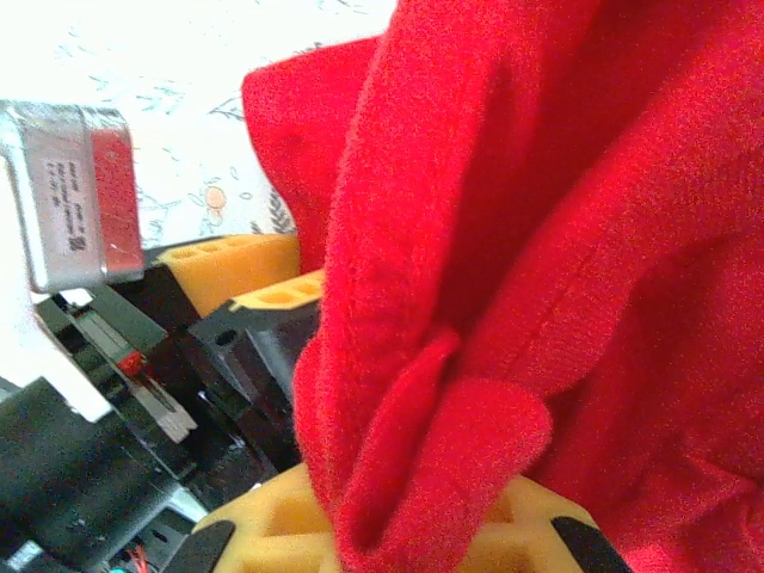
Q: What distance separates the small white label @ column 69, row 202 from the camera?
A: Roughly 4.2 in from the viewpoint.
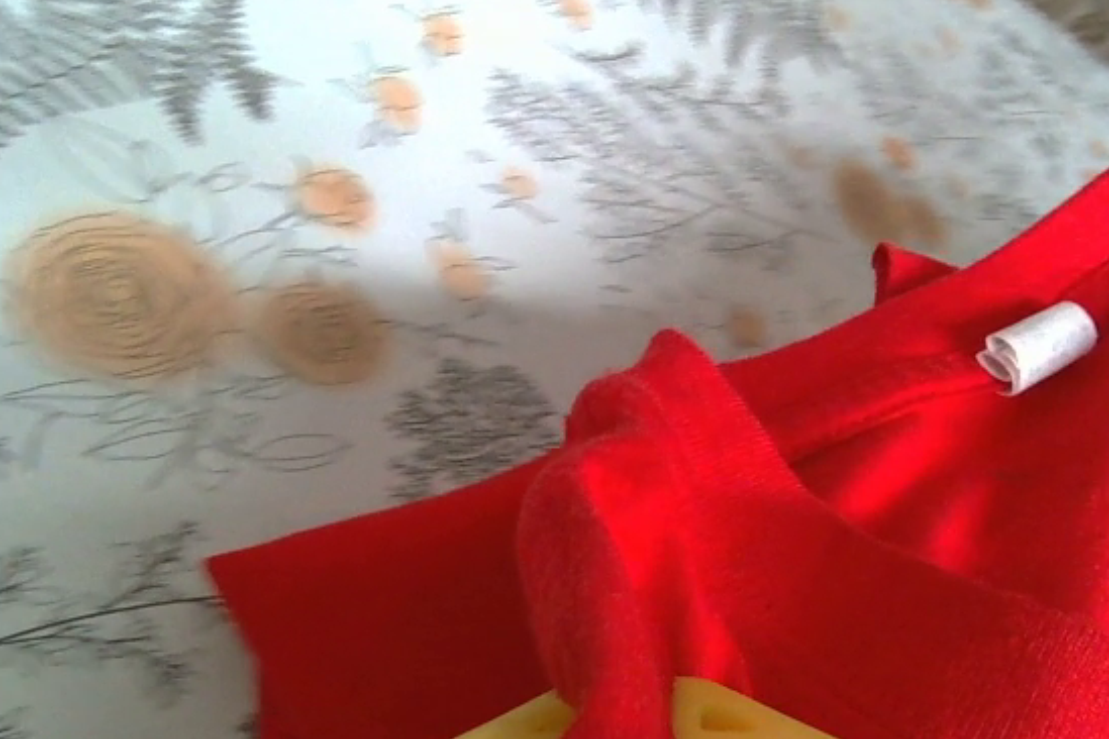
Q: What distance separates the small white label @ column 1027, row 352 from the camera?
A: Roughly 5.7 in from the viewpoint.
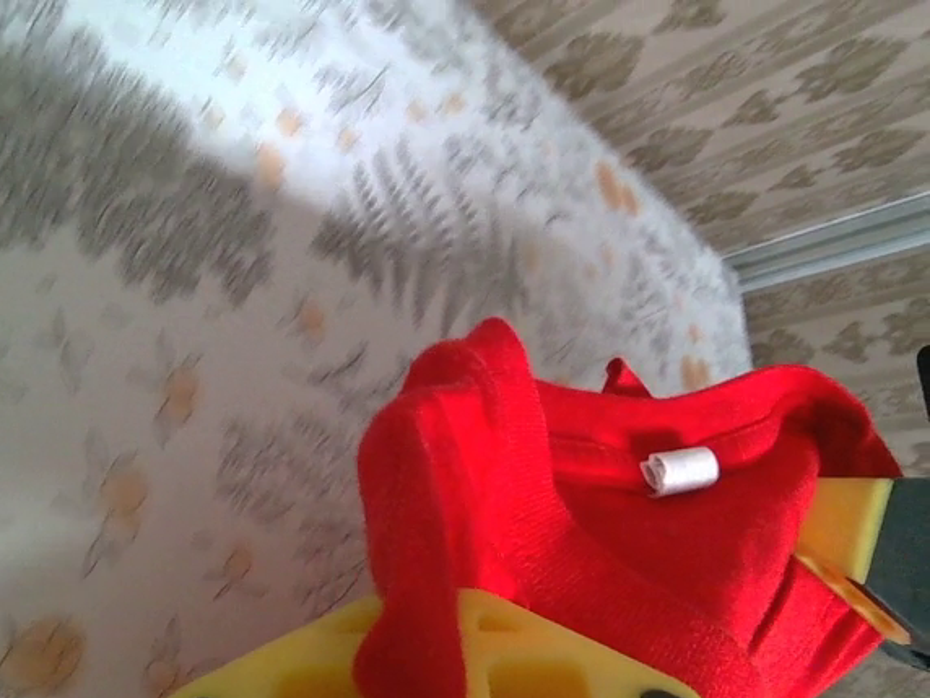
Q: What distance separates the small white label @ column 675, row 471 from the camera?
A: Roughly 6.4 in from the viewpoint.
